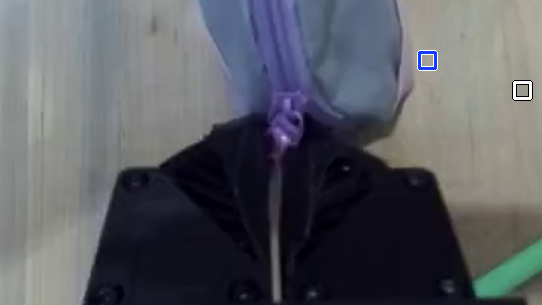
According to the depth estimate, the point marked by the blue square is ten inches from the camera.
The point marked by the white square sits nine inches from the camera.
